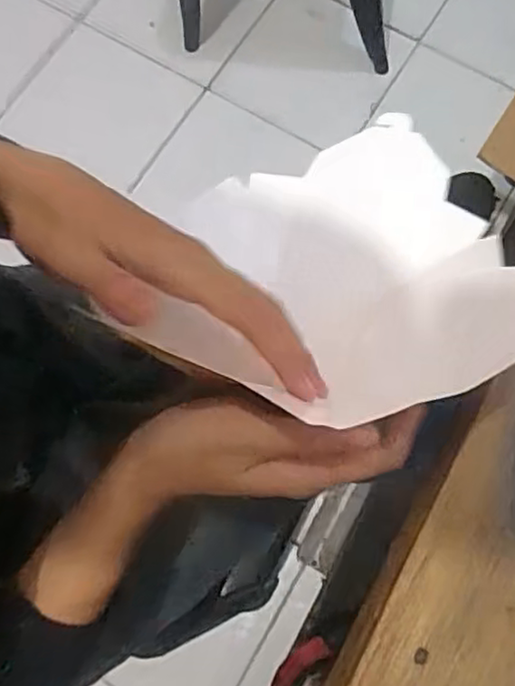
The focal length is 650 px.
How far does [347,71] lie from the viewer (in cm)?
115.1

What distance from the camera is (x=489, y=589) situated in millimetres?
289

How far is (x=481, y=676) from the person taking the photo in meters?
0.282

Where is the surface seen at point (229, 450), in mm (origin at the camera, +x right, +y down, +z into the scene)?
(-9, 45, 303)

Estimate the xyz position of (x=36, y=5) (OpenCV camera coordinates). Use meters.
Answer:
(-0.415, -0.662, 1.268)

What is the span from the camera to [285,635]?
1.035 meters

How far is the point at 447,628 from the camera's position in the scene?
290 millimetres

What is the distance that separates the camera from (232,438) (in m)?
0.302

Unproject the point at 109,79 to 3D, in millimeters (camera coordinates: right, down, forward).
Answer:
(-278, -524, 1272)

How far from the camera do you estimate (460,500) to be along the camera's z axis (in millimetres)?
298

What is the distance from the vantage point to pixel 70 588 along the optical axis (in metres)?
0.336

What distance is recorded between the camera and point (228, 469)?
30.7cm
